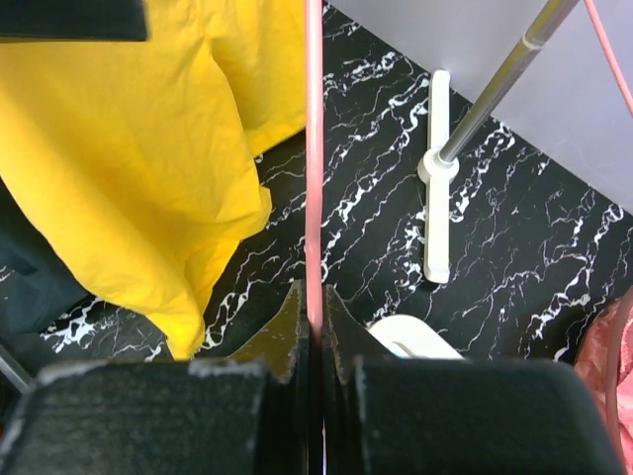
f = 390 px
3D dist the surface at <165, 286> to the surface at <413, 249> ... 344 mm
3D dist the surface at <277, 83> to the surface at <206, 40> ... 109 mm
3D dist the surface at <76, 263> to the surface at <580, 151> ... 693 mm
lens-to-surface at <580, 151> distance ... 605 mm
the surface at <33, 148> observed depth ... 240 mm
